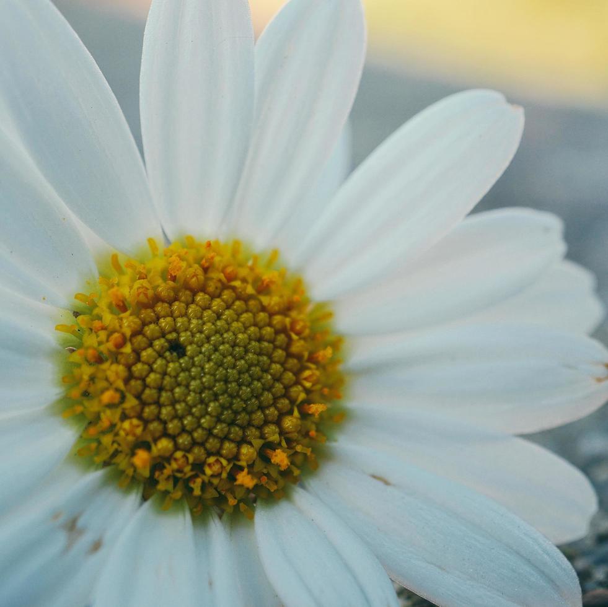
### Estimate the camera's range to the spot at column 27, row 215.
About 59 mm from the camera.

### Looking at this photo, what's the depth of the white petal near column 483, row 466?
64 mm or so.

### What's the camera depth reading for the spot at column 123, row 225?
Its depth is about 65 mm.

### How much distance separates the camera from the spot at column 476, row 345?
That's 65 mm.

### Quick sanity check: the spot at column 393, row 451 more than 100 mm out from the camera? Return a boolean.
false

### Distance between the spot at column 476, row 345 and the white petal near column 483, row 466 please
Best guess: 6 mm.

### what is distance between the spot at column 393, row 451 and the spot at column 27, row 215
Somewhere around 23 mm.

